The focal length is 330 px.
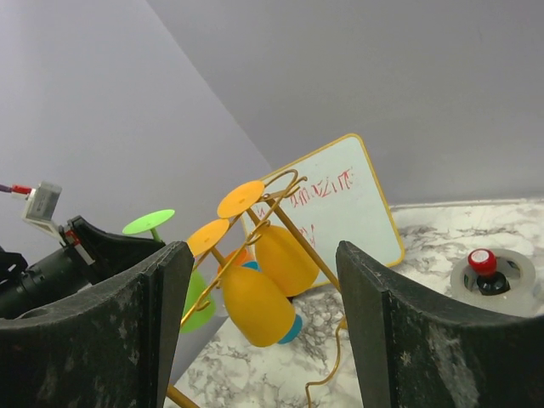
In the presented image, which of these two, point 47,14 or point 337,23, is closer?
point 337,23

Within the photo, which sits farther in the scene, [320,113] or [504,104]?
[320,113]

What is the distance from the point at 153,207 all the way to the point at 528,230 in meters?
0.784

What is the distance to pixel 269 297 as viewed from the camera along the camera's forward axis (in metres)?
0.436

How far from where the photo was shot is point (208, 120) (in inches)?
37.00

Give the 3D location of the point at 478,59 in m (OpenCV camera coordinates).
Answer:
(0.318, -0.229, 0.515)

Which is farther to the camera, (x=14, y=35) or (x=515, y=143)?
(x=14, y=35)

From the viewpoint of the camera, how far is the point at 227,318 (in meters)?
0.926

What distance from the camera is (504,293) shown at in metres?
0.448

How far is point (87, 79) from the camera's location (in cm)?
76.5

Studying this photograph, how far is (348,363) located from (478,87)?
0.506m

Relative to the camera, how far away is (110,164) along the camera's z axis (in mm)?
783

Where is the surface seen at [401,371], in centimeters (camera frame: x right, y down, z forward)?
(2.8, 3.7, 7.3)

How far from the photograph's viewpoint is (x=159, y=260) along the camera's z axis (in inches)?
4.58

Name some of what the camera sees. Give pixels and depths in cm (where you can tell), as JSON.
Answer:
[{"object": "green glass", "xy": [149, 221]}, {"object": "rack", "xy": [295, 232], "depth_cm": 43.5}, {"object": "yellow glasses", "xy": [256, 307]}]

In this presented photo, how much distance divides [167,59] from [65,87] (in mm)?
263

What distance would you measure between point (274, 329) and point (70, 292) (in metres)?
0.257

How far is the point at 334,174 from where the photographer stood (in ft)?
2.317
